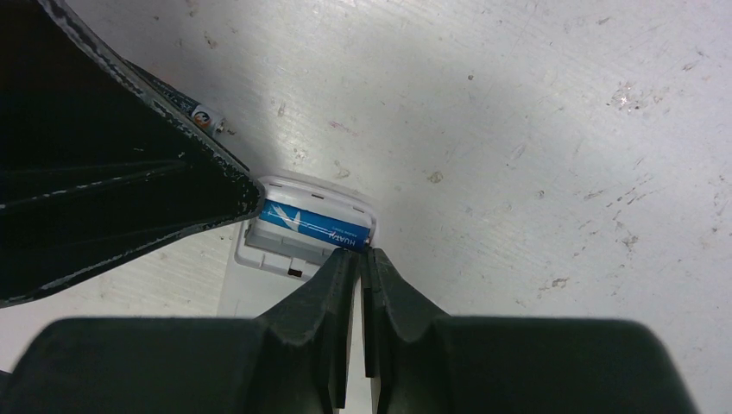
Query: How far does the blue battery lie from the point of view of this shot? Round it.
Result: roughly 14 cm
